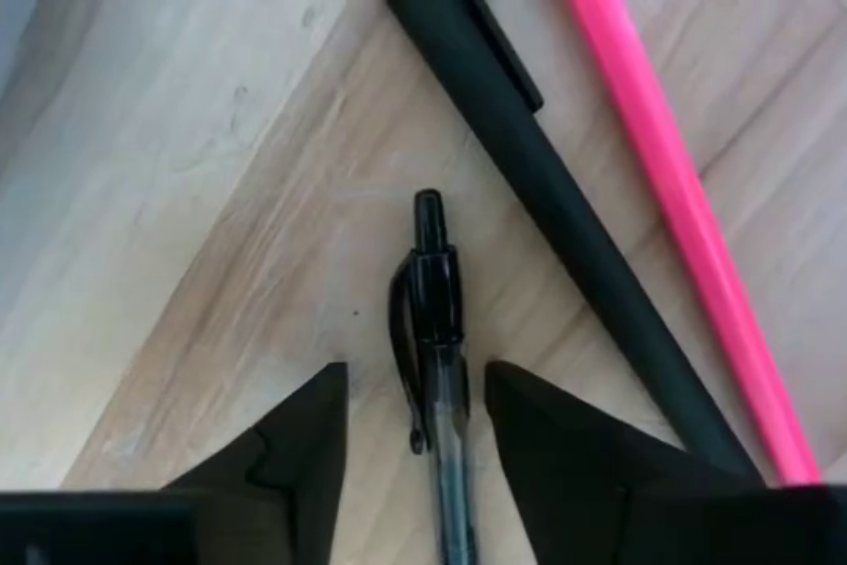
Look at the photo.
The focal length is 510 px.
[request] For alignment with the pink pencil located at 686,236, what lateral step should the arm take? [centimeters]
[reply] Something like 4.0 centimeters to the right.
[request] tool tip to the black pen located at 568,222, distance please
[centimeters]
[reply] Estimated at 4.7 centimeters.
